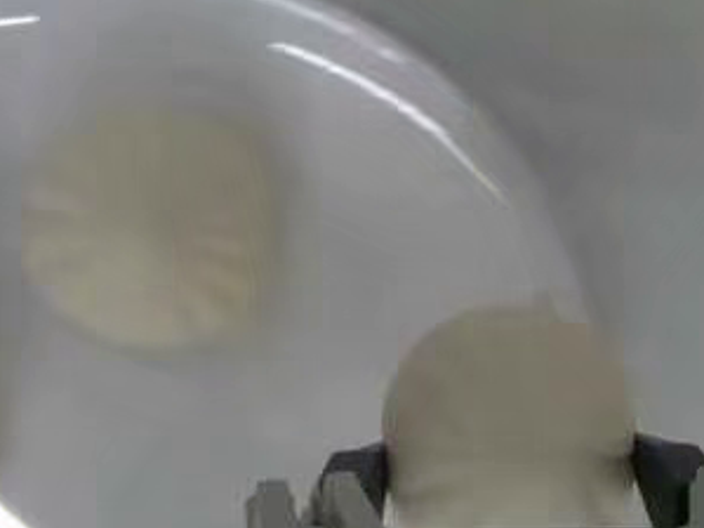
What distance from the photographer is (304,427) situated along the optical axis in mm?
288

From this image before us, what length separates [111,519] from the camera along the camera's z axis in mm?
281

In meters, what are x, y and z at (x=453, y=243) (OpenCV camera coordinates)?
(0.038, -0.007, 0.283)

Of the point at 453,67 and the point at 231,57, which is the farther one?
the point at 453,67

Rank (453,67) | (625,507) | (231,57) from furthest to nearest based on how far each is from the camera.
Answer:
(453,67)
(231,57)
(625,507)

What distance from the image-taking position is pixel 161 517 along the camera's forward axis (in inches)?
11.15

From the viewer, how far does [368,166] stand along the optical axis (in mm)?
281

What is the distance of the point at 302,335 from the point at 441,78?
0.341ft

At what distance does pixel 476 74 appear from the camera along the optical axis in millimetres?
300

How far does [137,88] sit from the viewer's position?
10.67 inches

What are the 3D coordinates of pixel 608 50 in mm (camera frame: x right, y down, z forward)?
(105, -87, 306)

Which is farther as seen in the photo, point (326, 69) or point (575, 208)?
point (575, 208)

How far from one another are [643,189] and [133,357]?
206mm

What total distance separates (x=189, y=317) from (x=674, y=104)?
21.0 centimetres

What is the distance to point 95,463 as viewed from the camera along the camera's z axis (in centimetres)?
28.0

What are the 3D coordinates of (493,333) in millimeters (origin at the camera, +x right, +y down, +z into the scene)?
(43, 21, 233)

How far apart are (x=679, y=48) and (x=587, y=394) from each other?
169 mm

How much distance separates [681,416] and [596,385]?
110 mm

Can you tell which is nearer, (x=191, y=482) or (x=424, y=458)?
(x=424, y=458)

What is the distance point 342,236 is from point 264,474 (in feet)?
0.30

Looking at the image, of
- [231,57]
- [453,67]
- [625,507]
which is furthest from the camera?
[453,67]

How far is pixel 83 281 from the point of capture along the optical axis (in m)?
0.28

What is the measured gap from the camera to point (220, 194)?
0.28m
